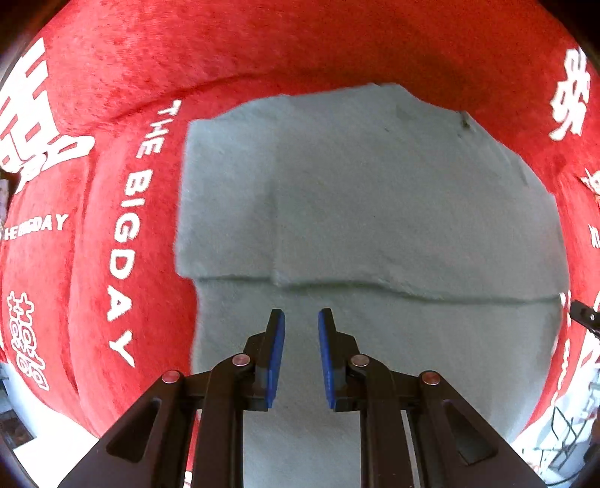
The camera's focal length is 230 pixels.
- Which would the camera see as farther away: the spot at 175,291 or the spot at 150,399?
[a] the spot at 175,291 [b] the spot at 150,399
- [a]
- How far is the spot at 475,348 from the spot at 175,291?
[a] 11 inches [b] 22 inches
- [a]
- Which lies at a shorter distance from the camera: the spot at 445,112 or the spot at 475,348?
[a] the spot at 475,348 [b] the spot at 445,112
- [a]
